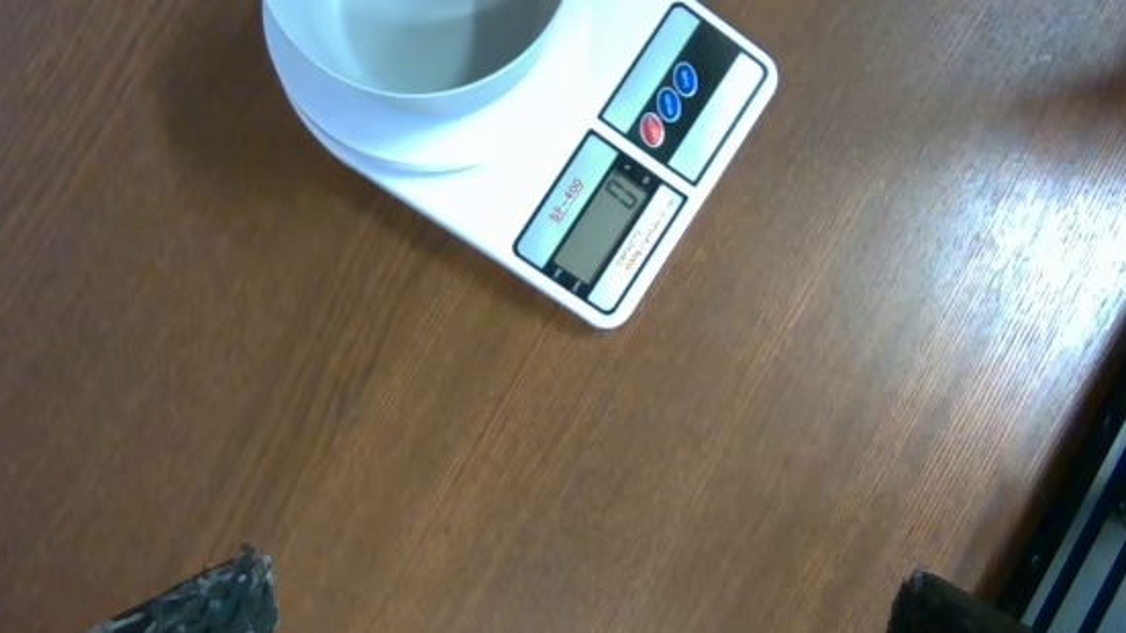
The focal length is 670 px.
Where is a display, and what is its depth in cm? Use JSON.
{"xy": [621, 197], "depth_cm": 30.8}
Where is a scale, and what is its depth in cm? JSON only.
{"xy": [561, 176], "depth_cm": 30.4}
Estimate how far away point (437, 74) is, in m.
0.280
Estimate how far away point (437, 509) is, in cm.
31.8
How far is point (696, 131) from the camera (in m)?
0.311
